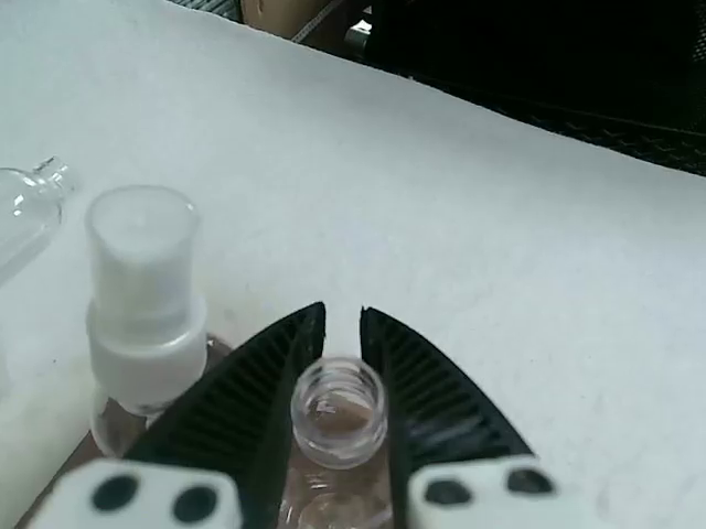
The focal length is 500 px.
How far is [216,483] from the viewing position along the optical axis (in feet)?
0.239

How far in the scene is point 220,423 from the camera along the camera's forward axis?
0.090 meters

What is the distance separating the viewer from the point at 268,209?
0.973 feet

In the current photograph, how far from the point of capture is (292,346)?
0.115 meters

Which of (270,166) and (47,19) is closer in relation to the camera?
(270,166)

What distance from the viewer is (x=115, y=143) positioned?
0.324 meters

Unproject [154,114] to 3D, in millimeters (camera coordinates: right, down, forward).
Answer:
(-144, -105, 346)

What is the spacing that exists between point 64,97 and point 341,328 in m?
0.270

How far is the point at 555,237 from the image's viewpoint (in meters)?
0.298

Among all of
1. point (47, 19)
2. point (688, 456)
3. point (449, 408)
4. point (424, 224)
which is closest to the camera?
point (449, 408)

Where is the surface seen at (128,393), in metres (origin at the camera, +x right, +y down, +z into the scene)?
(-0.049, 0.027, 0.104)

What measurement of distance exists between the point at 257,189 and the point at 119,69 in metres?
0.169

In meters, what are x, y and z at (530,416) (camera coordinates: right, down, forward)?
(0.076, 0.069, 0.227)

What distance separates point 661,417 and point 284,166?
249 millimetres

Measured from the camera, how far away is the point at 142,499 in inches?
2.56

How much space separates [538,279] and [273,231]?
0.500ft

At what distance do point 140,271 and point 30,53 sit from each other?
1.330ft

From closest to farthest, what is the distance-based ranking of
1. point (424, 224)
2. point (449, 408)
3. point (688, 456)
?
point (449, 408) → point (688, 456) → point (424, 224)

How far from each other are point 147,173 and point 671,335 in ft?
1.024

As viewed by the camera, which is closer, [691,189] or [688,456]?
[688,456]

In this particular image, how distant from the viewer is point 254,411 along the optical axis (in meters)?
0.095

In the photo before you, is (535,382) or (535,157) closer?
(535,382)

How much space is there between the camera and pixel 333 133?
345 mm
